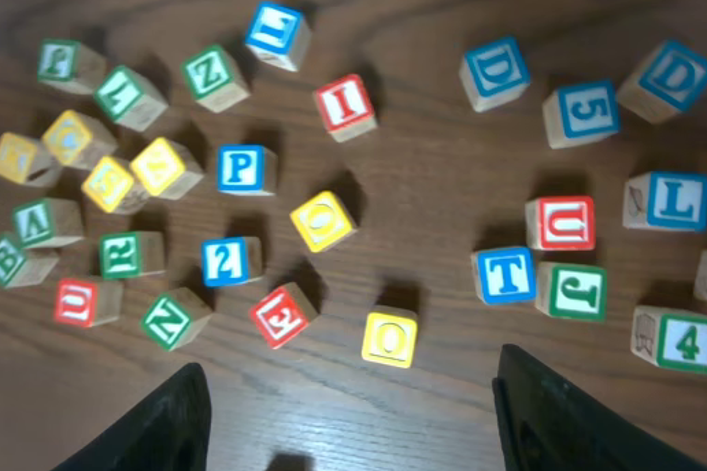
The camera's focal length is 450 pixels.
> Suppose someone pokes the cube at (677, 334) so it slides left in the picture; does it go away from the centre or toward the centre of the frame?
Toward the centre.
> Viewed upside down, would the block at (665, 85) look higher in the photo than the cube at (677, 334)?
No.
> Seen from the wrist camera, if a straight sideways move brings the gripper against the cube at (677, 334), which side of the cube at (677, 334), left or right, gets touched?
Left.
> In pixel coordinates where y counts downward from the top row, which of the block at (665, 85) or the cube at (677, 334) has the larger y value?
The cube.
